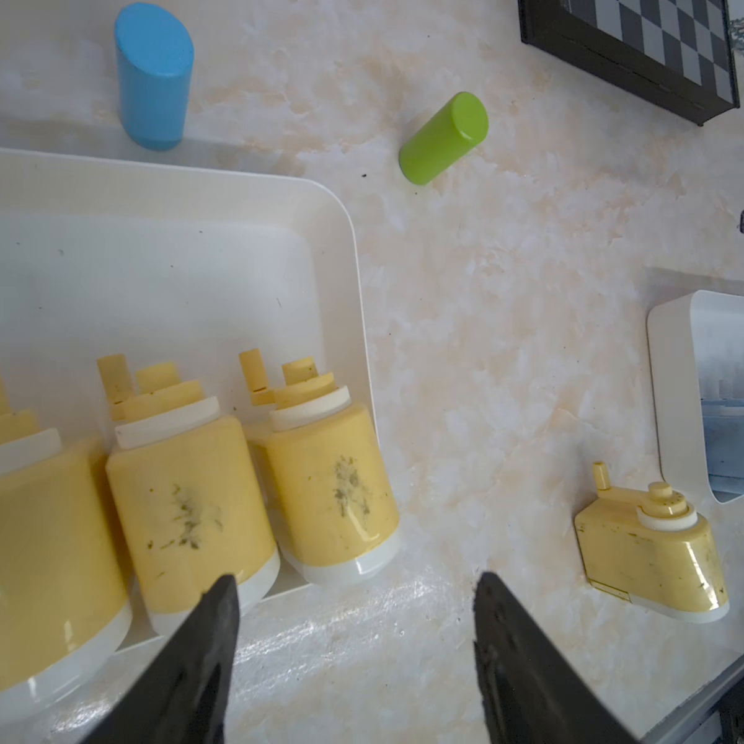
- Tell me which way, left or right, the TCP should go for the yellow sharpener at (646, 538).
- Right, that's it.
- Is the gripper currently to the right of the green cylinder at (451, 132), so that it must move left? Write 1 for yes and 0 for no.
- 0
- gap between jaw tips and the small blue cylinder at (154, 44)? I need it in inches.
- Distance is 8.1 inches.
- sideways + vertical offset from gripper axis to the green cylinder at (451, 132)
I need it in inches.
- The alignment correction needed for the green cylinder at (451, 132) in the gripper's own frame is 2.1 inches right and 3.5 inches up.
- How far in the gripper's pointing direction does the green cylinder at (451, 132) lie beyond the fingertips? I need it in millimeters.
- 219 millimeters forward.
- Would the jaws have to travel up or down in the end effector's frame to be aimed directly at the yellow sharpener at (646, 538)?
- In the tool frame, the vertical direction toward the yellow sharpener at (646, 538) is down.
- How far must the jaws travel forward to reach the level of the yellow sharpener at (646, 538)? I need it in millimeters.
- Approx. 147 millimeters.
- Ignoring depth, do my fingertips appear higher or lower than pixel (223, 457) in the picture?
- The fingertips are lower in the picture.
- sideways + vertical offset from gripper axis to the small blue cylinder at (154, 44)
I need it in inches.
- It's 3.3 inches left and 4.7 inches up in the gripper's frame.
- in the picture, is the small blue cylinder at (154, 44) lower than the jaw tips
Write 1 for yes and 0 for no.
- 0.
